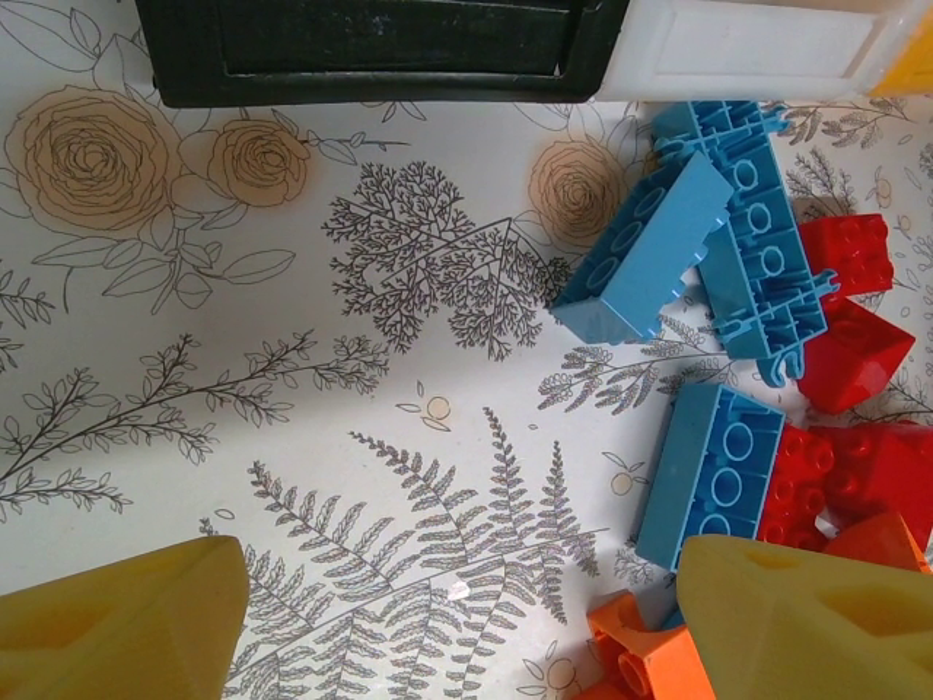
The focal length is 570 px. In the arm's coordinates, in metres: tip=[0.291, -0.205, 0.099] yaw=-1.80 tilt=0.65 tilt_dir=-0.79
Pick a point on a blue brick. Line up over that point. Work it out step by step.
Blue brick: at (723, 433)
Going straight down, the gripper lands at: (378, 488)
Offset right in the image ≈ 0.112 m
Offset up in the image ≈ 0.013 m
Image right, in the arm's axes = (cos(yaw), sin(yaw)) = (cos(-1.80), sin(-1.80)) = (-0.227, -0.974)
Image up, in the arm's axes = (-sin(yaw), cos(yaw)) = (0.974, -0.227)
Move = offset right * image right + offset up * image up = 0.112 * (-0.227, -0.974) + 0.013 * (0.974, -0.227) = (-0.013, -0.112) m
New position = tip + move = (0.291, -0.205) + (-0.013, -0.112) = (0.278, -0.317) m
Length of the move = sqrt((-0.013)^2 + (-0.112)^2) = 0.113 m
Already lined up (within 0.02 m)? 0.113 >= 0.02, so no
